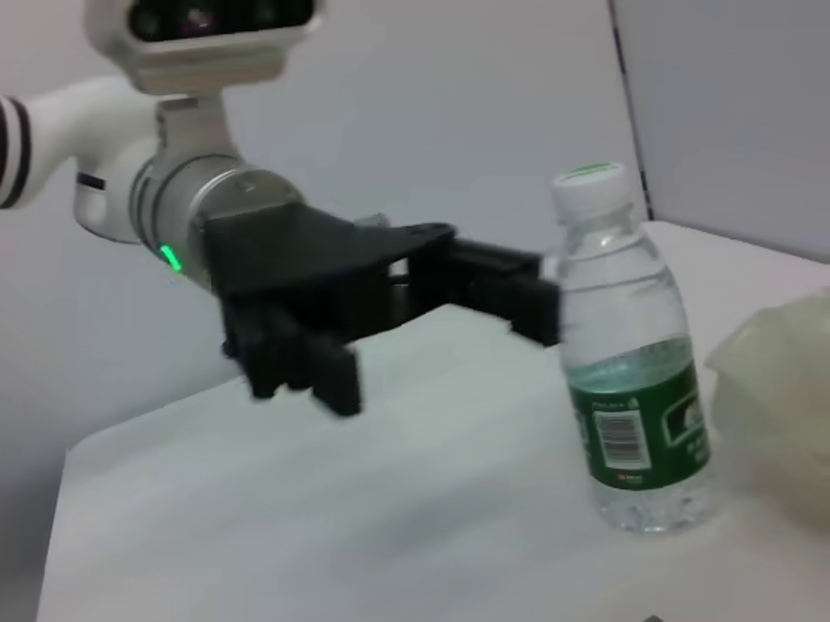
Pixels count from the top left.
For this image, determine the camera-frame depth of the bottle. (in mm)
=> 409 mm
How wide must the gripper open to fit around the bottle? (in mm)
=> 57 mm
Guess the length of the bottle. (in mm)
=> 180 mm
